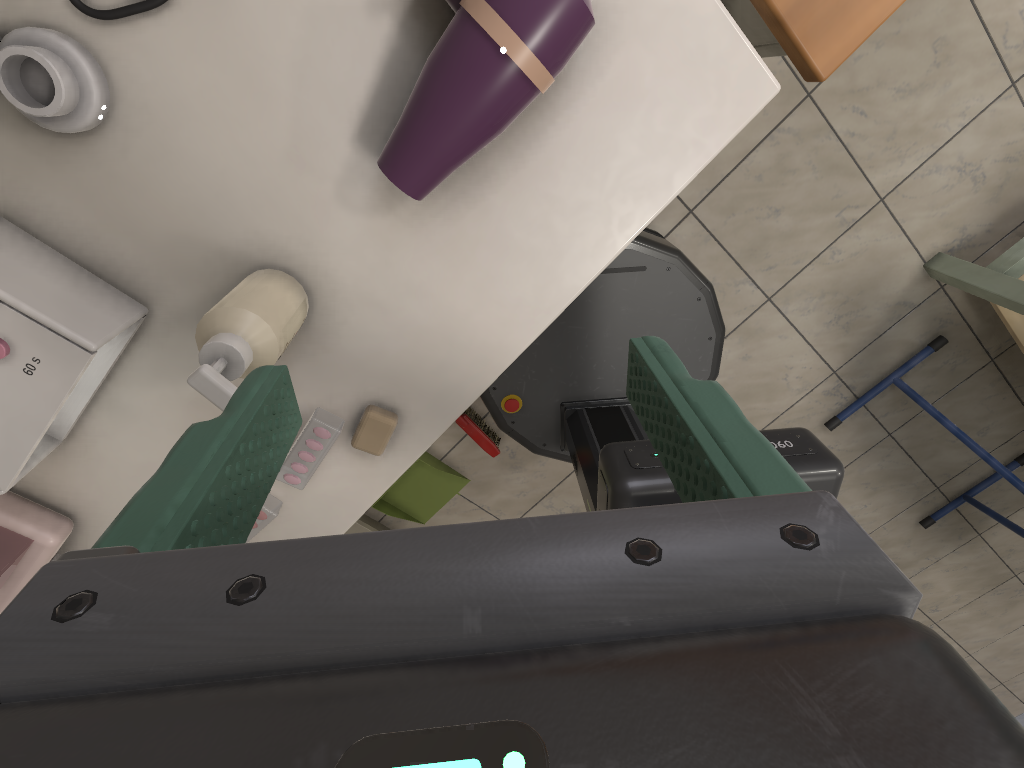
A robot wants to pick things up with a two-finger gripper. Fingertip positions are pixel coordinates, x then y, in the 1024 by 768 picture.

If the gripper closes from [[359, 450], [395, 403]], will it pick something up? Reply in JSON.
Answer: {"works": true}

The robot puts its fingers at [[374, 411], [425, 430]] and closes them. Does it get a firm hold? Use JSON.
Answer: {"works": false, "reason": "finger_hits_object"}

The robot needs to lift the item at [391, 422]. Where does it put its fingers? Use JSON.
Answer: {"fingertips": [[349, 416], [400, 435]]}

